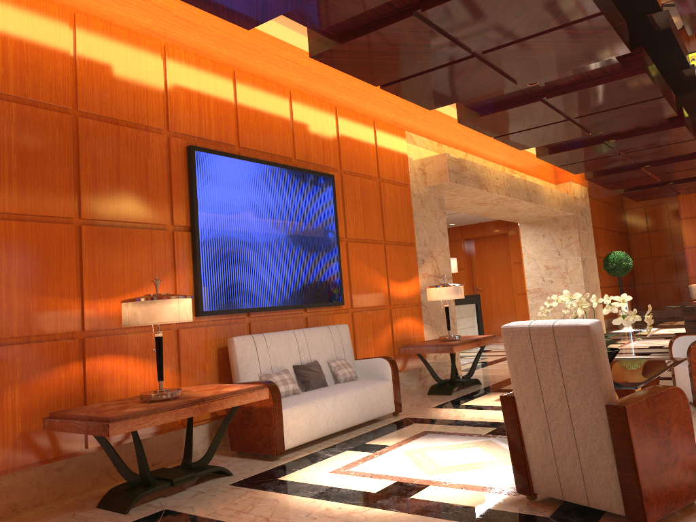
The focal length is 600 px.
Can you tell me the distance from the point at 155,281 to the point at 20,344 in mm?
924

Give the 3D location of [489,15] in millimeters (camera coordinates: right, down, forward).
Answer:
(1103, -1733, 4709)

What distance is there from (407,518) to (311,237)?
3533mm

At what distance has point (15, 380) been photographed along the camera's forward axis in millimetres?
3801

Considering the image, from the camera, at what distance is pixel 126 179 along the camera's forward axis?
183 inches

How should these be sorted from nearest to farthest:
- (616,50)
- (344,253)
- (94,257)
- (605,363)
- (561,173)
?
(605,363), (94,257), (616,50), (344,253), (561,173)

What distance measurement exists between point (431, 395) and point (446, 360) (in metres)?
1.43

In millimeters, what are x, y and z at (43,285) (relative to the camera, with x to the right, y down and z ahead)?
(-2034, 326, 4019)

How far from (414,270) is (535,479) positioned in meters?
4.89

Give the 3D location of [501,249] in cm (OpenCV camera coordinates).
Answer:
(411, 35, 1617)

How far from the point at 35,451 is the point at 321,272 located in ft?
10.4

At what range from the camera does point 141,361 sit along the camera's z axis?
14.9ft

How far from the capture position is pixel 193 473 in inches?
156

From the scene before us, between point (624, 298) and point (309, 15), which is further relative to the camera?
point (309, 15)

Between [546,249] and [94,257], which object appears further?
[546,249]

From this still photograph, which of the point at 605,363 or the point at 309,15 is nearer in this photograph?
the point at 605,363

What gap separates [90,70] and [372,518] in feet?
12.1

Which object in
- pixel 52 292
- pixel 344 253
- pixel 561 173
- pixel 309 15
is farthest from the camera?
pixel 561 173

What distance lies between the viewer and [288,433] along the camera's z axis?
4.66 m

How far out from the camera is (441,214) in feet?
29.3

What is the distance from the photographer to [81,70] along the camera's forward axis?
176 inches

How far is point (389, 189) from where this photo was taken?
25.5ft

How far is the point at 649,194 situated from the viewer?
1512cm
